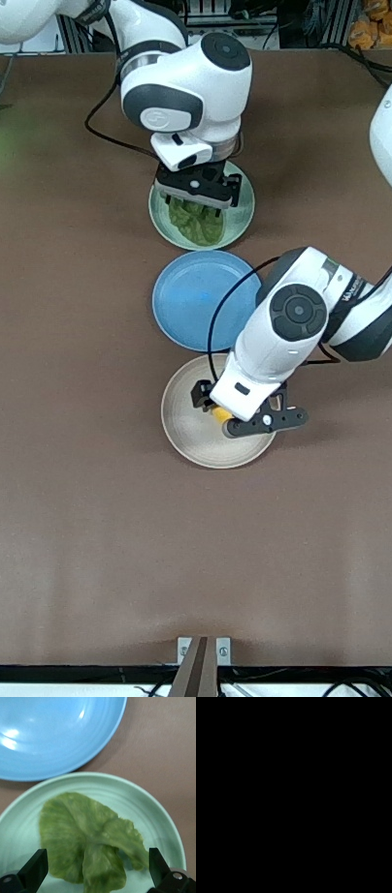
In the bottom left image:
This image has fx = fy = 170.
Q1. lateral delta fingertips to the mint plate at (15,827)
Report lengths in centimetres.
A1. 8.4 centimetres left, roughly.

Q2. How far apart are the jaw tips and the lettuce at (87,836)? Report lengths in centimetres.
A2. Roughly 1.8 centimetres.

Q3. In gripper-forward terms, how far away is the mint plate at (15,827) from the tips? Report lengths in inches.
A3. Approx. 0.4 inches.

